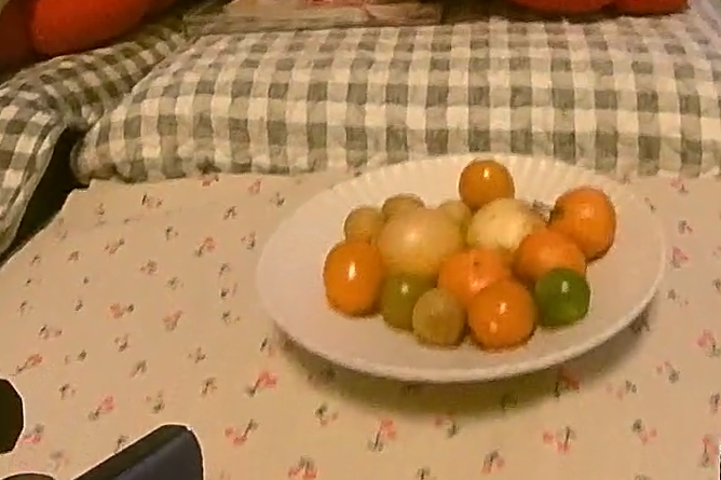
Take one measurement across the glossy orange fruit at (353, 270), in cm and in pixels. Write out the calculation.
Physical span ≈ 3.7 cm
Opposite edges: (353, 241), (353, 315)
Apparent span = 315 - 241 = 74 px
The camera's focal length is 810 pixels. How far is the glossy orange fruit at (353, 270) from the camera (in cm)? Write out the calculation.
Distance from the camera = focal length * physical span / apparent span = 810 * 3.7 / 74 = 40.5 cm
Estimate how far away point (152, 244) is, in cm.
51.6
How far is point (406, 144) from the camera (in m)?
0.570
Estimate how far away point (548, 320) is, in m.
0.371
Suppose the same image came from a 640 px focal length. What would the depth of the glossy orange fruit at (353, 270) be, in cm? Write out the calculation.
Distance from the camera = focal length * physical span / apparent span = 640 * 3.7 / 74 = 32.0 cm
